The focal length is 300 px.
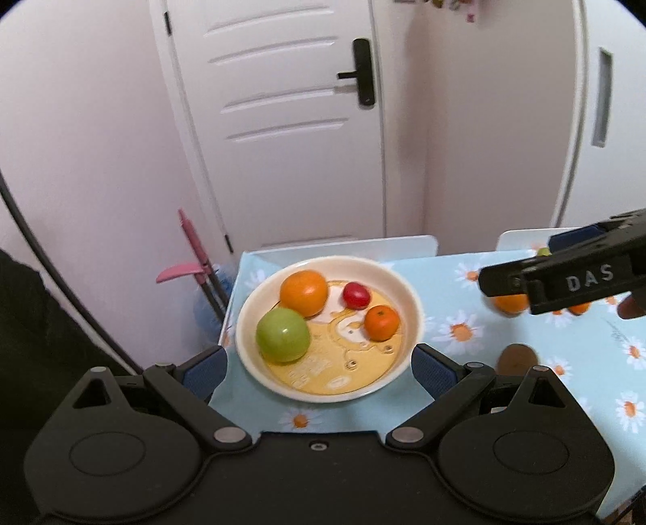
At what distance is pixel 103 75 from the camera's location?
539mm

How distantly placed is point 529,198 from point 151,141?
1140mm

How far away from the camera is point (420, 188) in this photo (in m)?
1.257

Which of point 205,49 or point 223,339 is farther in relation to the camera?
point 205,49

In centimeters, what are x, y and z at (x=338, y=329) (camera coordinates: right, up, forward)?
(2.2, -5.7, 33.6)

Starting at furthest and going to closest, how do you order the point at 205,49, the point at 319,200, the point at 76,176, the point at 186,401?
the point at 319,200, the point at 205,49, the point at 76,176, the point at 186,401

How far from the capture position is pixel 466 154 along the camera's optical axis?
2.591 feet

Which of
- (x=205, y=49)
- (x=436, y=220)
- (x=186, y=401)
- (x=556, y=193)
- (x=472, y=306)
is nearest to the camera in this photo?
(x=186, y=401)

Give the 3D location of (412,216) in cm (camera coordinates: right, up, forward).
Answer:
(44.3, 30.0, 135.7)

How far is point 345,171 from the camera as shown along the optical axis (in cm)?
120.9

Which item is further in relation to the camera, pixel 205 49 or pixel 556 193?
pixel 205 49

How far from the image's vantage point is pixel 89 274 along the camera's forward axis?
1.894 ft

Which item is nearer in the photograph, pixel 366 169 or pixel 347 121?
pixel 347 121

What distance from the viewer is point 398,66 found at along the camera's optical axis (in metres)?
0.901

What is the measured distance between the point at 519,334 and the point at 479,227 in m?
0.598

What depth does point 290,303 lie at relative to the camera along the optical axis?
1.092 ft

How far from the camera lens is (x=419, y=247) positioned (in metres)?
0.405

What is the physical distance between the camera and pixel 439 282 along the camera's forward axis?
37.9 centimetres

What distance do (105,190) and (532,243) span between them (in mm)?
974

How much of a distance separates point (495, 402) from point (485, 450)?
4.1 cm

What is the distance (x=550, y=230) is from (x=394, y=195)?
95.0 cm

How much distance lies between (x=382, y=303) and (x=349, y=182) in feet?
3.274

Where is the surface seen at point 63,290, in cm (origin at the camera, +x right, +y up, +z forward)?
(-37.6, -1.6, 32.3)
